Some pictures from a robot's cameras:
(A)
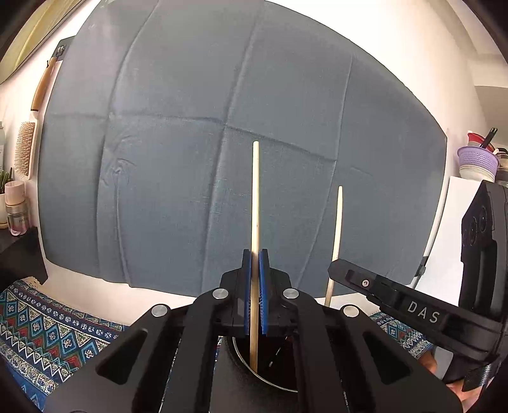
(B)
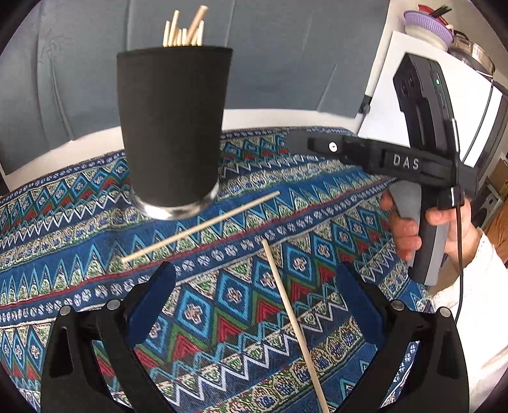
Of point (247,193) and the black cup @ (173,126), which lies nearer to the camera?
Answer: The black cup @ (173,126)
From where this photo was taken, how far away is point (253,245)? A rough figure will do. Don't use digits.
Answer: Nineteen centimetres
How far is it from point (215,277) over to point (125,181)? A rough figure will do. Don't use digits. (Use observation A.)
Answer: Twenty-three centimetres
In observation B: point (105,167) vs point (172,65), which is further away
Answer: Point (105,167)
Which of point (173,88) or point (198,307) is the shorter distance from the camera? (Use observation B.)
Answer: Point (173,88)
